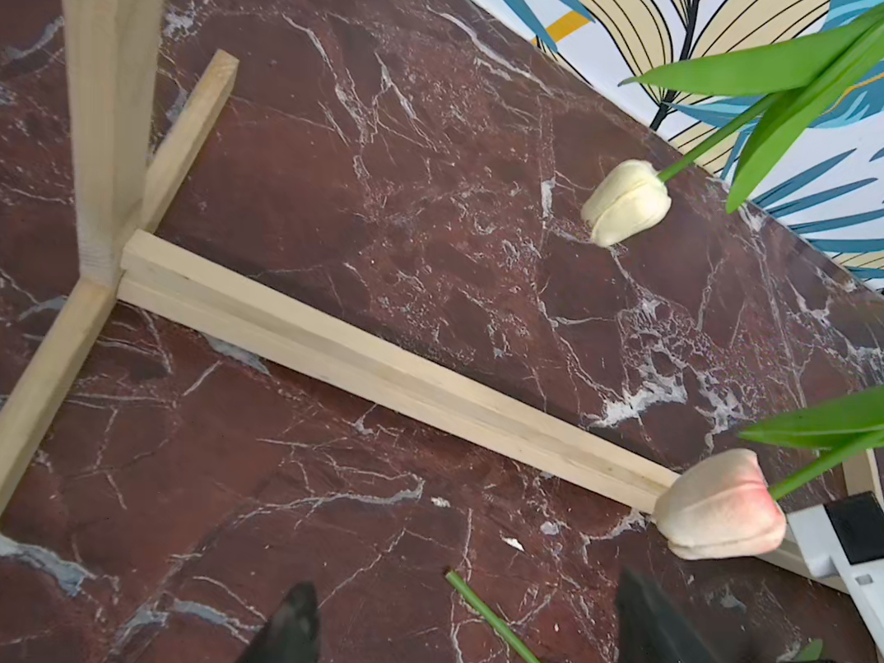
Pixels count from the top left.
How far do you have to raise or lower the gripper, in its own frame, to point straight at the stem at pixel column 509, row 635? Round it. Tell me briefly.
Go 0.19 meters down.
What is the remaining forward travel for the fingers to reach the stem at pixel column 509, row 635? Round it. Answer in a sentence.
In the pointing direction, the distance still to close between the jaws and the stem at pixel column 509, row 635 is 0.12 meters.
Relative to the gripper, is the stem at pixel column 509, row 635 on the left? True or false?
False.
